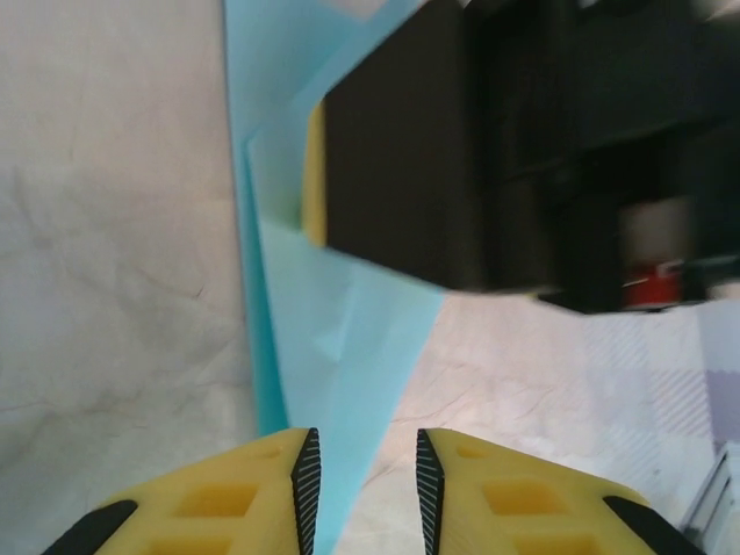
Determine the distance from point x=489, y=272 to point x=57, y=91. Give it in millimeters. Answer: 100 mm
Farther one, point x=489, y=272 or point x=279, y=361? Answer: point x=279, y=361
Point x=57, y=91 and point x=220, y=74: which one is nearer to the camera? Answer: point x=57, y=91
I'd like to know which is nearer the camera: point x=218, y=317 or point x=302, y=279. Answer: point x=218, y=317
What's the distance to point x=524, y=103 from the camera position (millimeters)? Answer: 83 mm
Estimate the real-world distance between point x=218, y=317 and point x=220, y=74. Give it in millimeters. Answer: 68 mm
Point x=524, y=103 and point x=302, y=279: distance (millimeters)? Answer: 82 mm
